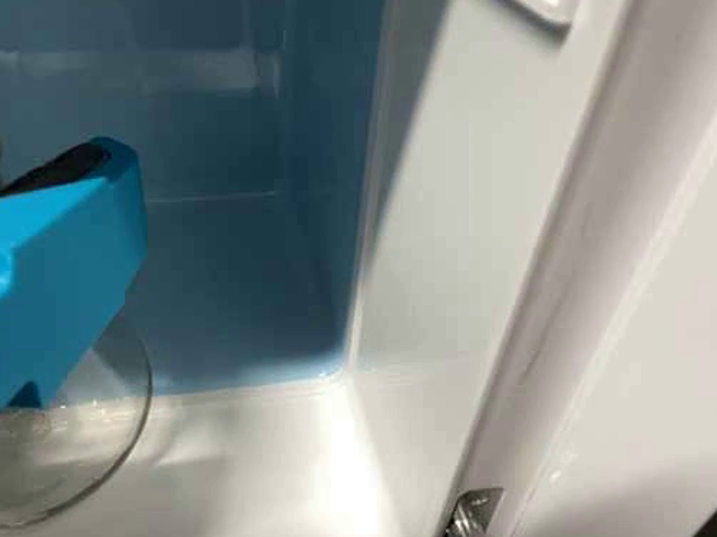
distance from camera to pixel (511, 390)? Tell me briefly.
Maybe 13.2 cm.
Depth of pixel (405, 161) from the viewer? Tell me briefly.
The depth is 16.3 cm.
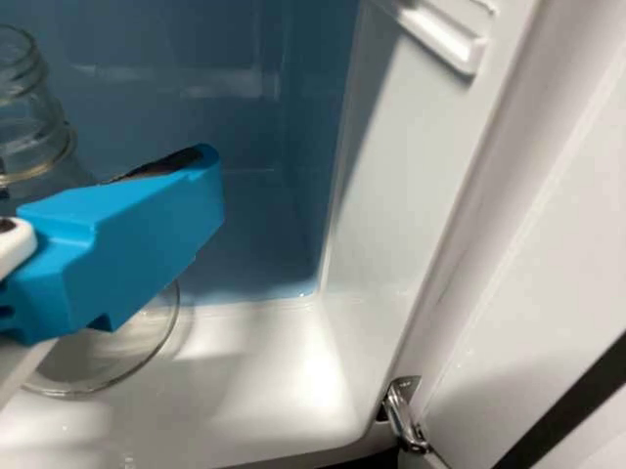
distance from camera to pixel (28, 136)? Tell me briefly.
Maybe 12.5 cm.
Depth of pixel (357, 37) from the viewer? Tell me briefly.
The depth is 15.4 cm.
